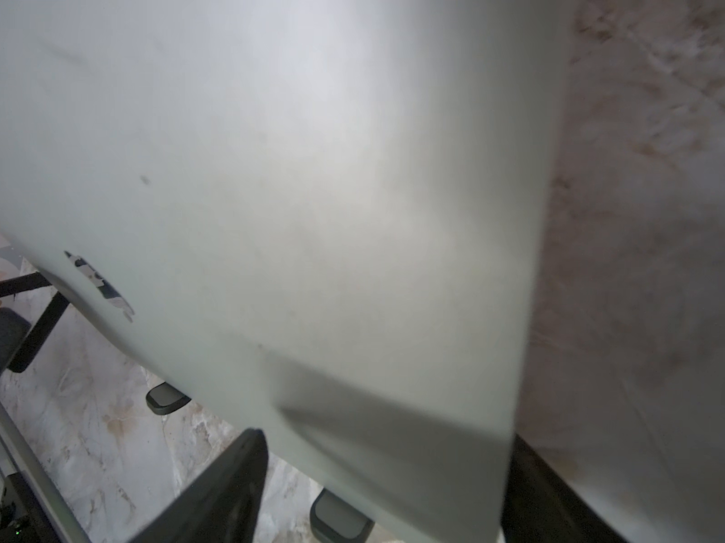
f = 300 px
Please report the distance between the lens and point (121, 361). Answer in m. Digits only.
0.302

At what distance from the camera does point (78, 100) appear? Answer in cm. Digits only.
5.8

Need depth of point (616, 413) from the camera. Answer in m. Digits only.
0.106

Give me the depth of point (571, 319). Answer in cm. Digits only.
11.6

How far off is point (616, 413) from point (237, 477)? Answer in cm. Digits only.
12.6

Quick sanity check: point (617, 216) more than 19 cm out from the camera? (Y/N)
N.

